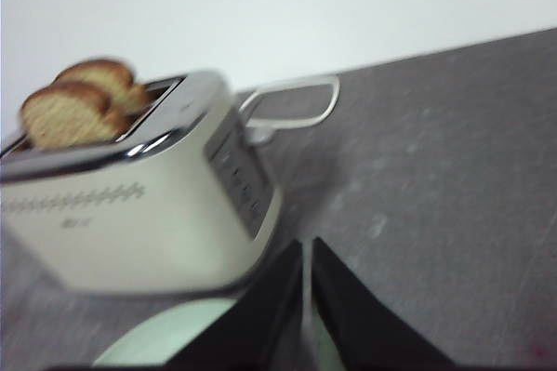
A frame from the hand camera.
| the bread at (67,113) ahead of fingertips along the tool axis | 23.0 centimeters |
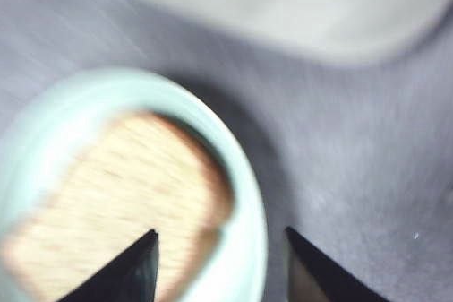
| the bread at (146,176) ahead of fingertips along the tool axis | 11.4 centimeters |
